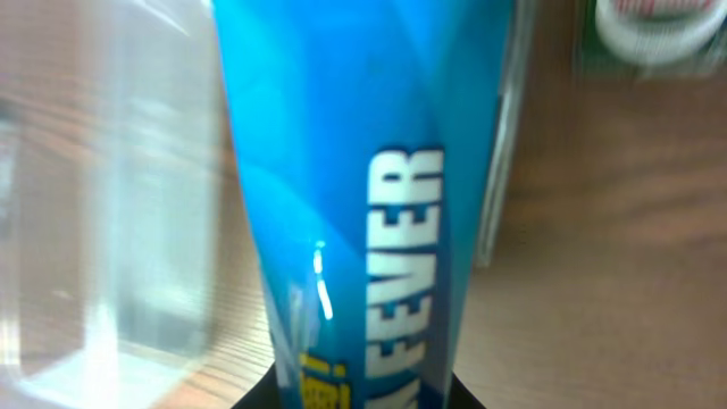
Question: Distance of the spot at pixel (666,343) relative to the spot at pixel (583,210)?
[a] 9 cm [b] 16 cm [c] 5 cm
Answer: [a] 9 cm

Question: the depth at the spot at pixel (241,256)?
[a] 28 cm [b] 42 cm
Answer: [a] 28 cm

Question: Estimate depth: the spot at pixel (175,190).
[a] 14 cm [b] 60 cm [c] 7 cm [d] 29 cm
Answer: [d] 29 cm

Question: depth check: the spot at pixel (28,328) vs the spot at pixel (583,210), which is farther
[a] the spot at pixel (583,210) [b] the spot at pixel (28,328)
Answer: [b] the spot at pixel (28,328)

